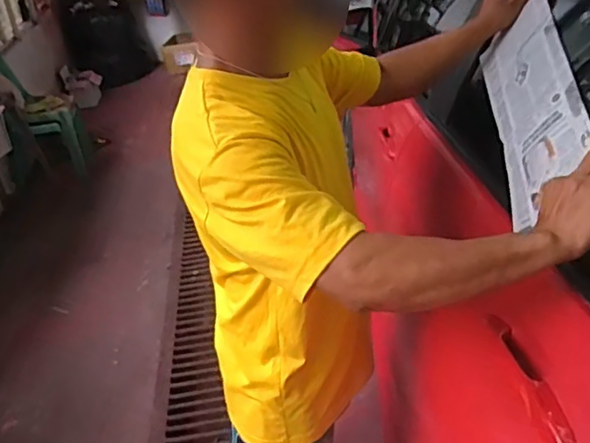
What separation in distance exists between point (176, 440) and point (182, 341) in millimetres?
477

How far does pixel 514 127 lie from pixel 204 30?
52.5 centimetres

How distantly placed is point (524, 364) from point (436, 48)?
663mm

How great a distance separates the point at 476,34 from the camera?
1116 millimetres

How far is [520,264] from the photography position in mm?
641

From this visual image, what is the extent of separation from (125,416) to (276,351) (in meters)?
1.23

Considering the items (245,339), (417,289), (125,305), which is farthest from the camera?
(125,305)

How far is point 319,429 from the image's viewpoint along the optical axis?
41.90 inches

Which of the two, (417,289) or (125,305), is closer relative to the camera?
(417,289)

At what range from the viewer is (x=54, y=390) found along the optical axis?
6.888ft

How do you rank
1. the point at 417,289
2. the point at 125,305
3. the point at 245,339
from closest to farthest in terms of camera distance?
the point at 417,289
the point at 245,339
the point at 125,305

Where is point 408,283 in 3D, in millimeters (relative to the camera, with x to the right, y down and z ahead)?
(128, 71, 633)

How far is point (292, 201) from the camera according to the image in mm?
681

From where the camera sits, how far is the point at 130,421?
1890mm

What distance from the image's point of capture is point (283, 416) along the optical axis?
1001mm

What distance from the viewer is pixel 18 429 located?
192.2 centimetres

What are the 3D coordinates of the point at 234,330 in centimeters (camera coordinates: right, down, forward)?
(-10.8, 19.4, 97.8)

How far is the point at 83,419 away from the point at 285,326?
1.39 meters

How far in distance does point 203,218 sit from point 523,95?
1.869 feet

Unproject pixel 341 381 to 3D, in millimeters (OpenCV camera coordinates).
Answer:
(87, 306, 1048)

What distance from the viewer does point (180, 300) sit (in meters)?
2.47
